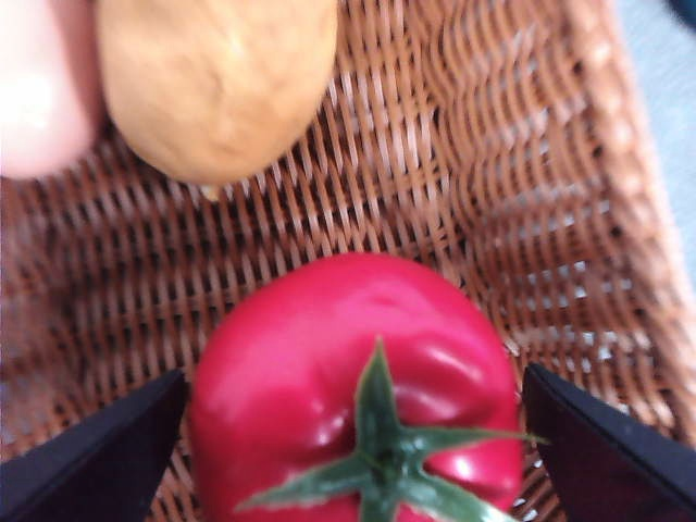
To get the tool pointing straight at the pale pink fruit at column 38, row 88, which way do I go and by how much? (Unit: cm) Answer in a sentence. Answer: Before approaching the pale pink fruit at column 38, row 88, the arm must first move 8.1 cm to the left and 6.8 cm up.
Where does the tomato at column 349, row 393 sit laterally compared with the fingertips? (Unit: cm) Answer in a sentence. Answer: Measured sideways from the fingers, the position of the tomato at column 349, row 393 is 0.2 cm to the left.
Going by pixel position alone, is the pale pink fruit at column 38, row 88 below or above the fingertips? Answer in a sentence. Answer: In the picture, the pale pink fruit at column 38, row 88 is above the fingertips.
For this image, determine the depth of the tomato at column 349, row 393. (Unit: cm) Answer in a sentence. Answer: The tomato at column 349, row 393 lies at roughly 9.4 cm from the camera.
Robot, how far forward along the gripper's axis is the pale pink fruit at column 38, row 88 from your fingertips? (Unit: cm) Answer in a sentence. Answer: The forward distance from the fingertips along the tool axis to the pale pink fruit at column 38, row 88 is 2.7 cm.
